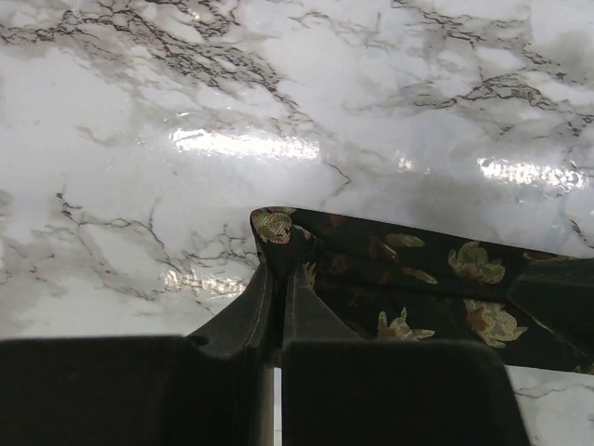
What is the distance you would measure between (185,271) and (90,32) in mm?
135

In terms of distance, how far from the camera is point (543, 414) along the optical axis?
201 millimetres

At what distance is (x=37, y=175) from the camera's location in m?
0.198

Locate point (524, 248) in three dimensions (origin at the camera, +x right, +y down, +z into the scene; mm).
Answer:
(119, 11, 190)

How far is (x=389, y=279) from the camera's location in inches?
7.57

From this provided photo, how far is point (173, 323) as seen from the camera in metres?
0.205

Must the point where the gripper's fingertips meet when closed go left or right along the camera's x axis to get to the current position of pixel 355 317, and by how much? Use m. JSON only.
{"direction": "right", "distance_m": 0.037}

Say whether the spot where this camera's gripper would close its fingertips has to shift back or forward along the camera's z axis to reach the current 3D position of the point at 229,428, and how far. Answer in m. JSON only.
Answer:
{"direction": "back", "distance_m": 0.095}

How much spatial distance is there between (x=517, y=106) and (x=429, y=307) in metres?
0.112

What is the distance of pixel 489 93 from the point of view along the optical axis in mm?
182

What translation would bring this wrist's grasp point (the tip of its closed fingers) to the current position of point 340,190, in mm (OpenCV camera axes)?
(28, -38, 42)

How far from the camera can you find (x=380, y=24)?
180mm

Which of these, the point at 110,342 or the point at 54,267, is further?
the point at 54,267

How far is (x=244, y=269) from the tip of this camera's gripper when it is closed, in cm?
5.5

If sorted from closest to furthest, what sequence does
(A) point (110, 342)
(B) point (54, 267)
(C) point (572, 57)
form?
(A) point (110, 342), (C) point (572, 57), (B) point (54, 267)

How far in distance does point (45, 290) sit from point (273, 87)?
0.172 metres

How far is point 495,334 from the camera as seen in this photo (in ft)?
0.629

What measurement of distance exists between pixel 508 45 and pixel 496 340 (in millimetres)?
151

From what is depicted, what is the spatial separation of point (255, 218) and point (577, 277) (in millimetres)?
105

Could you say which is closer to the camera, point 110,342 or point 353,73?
point 110,342

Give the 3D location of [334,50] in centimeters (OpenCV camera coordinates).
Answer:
(1.8, -8.9, 18.3)

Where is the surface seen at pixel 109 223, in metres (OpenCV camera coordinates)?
(-0.105, -0.002, 0.199)

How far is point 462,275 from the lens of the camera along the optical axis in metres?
0.191

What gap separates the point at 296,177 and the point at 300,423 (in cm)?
16.8

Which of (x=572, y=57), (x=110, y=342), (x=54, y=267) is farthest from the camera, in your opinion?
(x=54, y=267)

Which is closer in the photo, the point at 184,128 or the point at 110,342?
the point at 110,342

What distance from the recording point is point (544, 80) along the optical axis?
18.0cm
